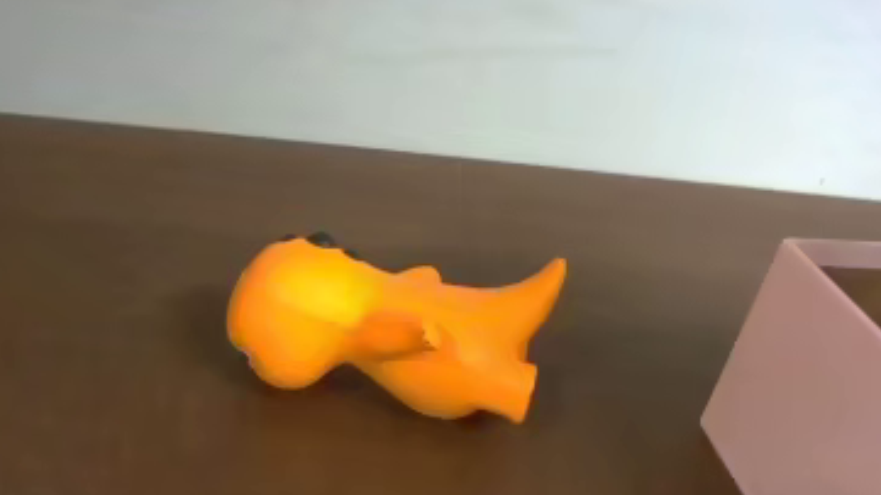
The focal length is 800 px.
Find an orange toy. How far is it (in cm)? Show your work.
Position in the image: (433, 337)
Edge pixels: (231, 310), (527, 341)
Size in pixels = √((527 − 231)² + (341 − 310)²) = 298 px
Actual size ≈ 12.8 cm
Distance = focal length × actual size ÷ size in pixels = 800 × 12.8 ÷ 298 = 34.4 cm
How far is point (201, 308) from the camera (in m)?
0.422
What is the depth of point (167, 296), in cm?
42.8
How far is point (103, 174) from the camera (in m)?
0.541
